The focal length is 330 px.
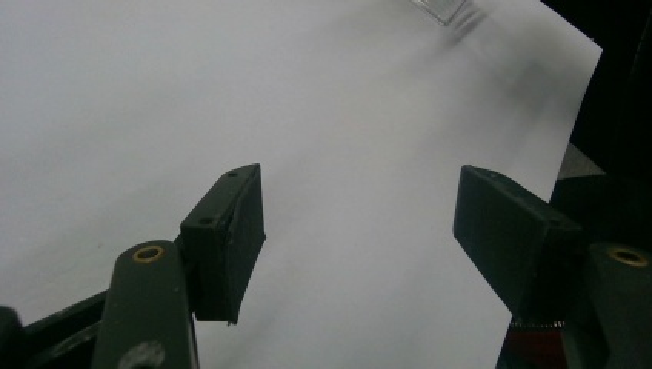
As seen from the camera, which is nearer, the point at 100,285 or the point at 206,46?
the point at 100,285

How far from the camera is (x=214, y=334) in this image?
142mm

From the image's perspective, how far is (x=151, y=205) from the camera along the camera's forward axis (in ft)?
0.520

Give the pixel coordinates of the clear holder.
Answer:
(442,6)

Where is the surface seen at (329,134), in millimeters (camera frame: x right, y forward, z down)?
(4, 217, -32)

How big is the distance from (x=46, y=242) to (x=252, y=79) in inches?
5.57

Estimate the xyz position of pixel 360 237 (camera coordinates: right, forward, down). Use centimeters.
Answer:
(2.0, 18.8, 3.0)

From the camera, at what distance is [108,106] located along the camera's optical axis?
0.576 ft

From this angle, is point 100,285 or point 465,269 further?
point 465,269

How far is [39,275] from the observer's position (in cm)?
13.1

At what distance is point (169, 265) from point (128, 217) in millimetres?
105

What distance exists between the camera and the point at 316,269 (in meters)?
0.170

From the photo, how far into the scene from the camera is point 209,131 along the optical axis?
18.9 cm

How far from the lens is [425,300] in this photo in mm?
183

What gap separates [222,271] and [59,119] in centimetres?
15.1

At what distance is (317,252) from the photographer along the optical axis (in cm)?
17.5

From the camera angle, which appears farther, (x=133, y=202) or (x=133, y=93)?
(x=133, y=93)

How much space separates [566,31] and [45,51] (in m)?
0.553
